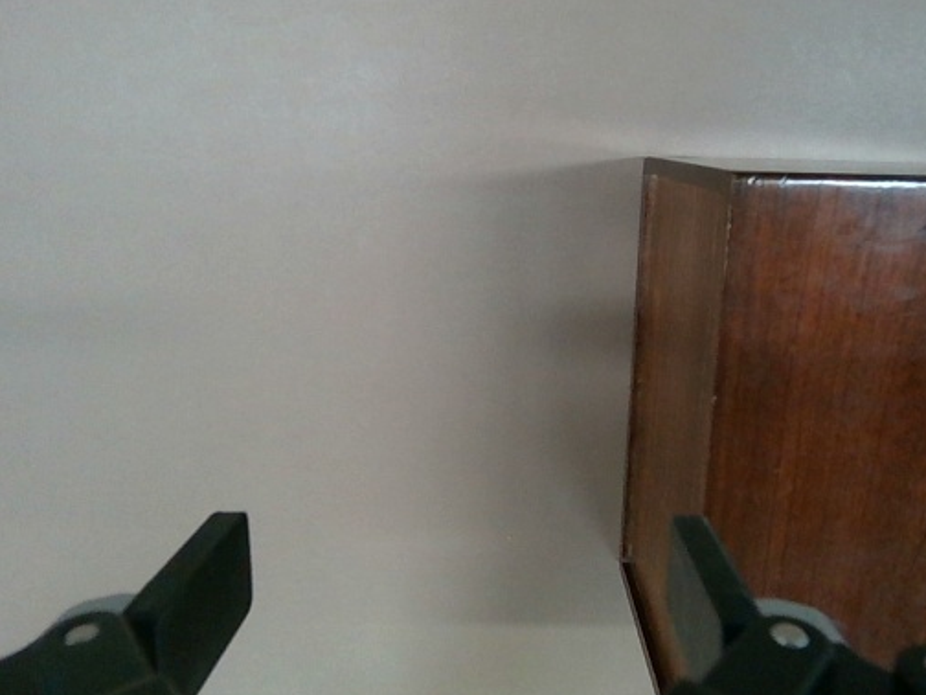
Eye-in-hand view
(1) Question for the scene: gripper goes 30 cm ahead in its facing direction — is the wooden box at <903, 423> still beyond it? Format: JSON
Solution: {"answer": false}
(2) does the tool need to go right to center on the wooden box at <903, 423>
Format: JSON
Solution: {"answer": true}
